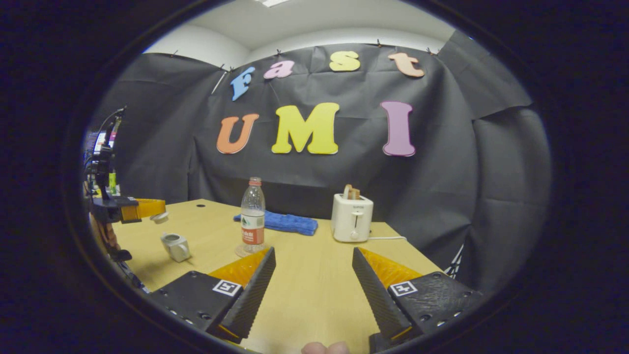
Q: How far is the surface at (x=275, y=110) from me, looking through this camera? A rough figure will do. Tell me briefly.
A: Estimated at 807 millimetres.
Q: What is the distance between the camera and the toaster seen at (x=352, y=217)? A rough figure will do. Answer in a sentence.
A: It's about 489 millimetres away.
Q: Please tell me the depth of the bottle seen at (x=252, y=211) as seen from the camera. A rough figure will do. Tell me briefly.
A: Close to 363 millimetres.
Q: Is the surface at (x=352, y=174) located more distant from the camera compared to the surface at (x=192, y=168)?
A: no
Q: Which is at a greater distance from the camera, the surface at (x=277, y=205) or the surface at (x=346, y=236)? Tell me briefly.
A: the surface at (x=277, y=205)
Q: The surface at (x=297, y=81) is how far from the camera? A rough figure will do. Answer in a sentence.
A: It's roughly 782 millimetres from the lens.
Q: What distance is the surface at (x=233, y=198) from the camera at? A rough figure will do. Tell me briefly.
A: Approximately 862 millimetres.
